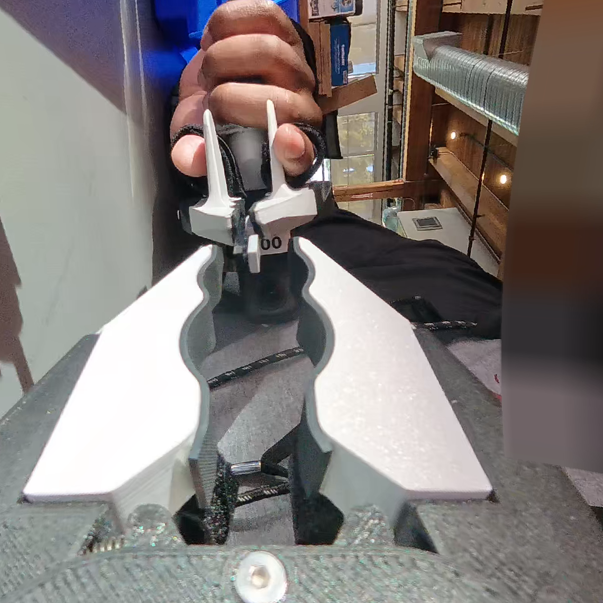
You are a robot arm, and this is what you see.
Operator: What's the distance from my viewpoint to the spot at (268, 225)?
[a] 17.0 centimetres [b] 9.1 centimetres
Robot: a
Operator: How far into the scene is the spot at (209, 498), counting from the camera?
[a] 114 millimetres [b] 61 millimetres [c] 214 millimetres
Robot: c
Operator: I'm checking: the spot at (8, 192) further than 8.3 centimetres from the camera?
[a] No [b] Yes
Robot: b
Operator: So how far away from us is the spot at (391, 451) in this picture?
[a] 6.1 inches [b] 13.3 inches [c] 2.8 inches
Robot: c
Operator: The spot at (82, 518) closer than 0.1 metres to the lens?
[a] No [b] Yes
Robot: b
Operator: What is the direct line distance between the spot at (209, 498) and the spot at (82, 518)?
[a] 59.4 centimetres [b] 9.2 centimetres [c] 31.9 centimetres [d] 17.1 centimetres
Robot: d
